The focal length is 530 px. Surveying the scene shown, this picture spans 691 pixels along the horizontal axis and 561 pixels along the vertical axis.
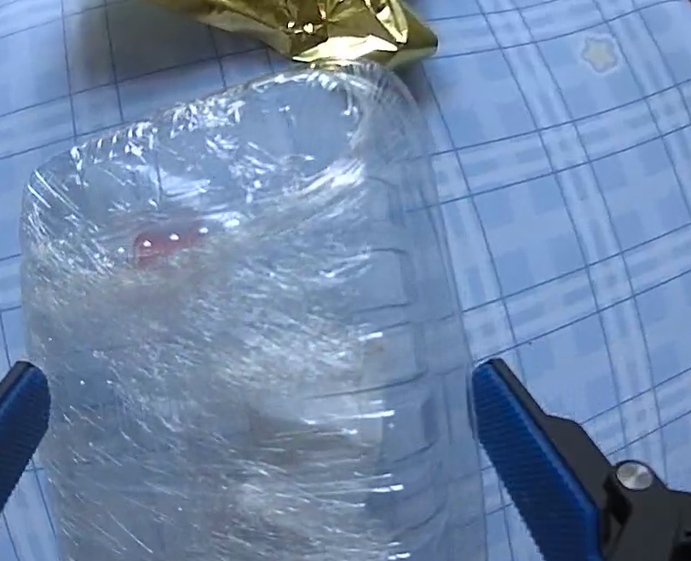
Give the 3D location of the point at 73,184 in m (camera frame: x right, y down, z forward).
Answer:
(-0.076, -0.026, 0.131)

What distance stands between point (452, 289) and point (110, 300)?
0.094m

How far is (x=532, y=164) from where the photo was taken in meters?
0.159

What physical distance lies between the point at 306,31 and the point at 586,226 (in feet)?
0.353

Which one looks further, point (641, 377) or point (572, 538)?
point (641, 377)

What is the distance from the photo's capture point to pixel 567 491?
7.7 cm

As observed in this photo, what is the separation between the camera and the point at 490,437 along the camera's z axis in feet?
0.352

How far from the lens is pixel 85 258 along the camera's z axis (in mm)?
127

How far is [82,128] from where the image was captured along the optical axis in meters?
0.136

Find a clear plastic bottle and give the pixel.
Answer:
(253, 400)

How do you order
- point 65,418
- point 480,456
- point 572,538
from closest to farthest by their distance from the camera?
1. point 572,538
2. point 65,418
3. point 480,456

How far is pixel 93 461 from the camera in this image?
122 millimetres

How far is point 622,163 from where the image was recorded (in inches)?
6.27

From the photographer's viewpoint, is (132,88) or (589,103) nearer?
(132,88)

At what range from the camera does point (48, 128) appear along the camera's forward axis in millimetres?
134

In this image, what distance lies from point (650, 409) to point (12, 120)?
0.227 m

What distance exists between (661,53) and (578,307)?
0.100 metres

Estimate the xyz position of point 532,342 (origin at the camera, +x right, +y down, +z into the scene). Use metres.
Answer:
(0.057, 0.019, 0.151)
